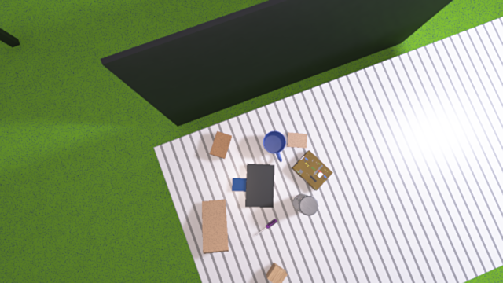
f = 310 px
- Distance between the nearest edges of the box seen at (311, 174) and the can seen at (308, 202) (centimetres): 3.3
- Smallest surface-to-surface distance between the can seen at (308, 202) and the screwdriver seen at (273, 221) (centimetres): 7.8
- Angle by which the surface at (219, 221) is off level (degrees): 24
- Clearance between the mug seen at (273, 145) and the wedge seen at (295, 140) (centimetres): 1.8
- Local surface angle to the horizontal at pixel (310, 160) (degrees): 0
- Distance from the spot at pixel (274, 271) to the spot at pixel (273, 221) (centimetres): 16.7
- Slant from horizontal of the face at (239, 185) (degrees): 0
